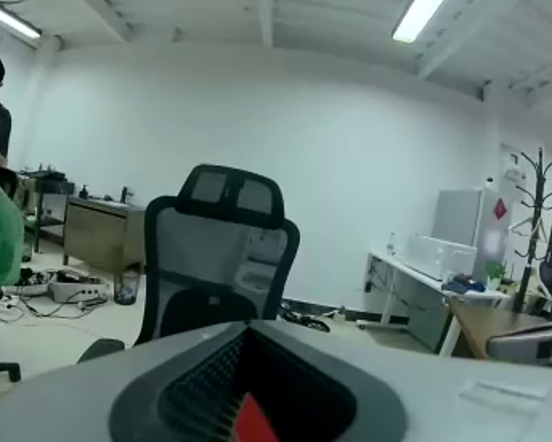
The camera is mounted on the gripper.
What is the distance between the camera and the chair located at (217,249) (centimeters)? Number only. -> 72.1
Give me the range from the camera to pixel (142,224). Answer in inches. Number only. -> 83.8
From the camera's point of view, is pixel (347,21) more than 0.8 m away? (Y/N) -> Y
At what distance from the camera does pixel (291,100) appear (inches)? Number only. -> 86.1
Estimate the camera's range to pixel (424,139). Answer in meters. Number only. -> 2.239
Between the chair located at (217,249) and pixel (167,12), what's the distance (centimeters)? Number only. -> 263.1
